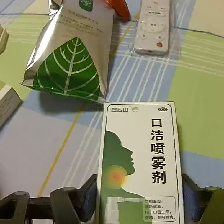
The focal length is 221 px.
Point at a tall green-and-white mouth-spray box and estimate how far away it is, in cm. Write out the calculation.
Pixel: (139, 172)
Opposite edges: (98, 171), (181, 170)
Apparent span = sqrt((181 - 98)**2 + (171 - 170)**2) = 83 px
Physical span ~ 5.0 cm
Distance from the camera = focal length * physical span / apparent span = 221 * 5.0 / 83 = 13.3 cm
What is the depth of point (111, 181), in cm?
12.6
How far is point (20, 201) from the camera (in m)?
0.075
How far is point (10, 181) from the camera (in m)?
0.168
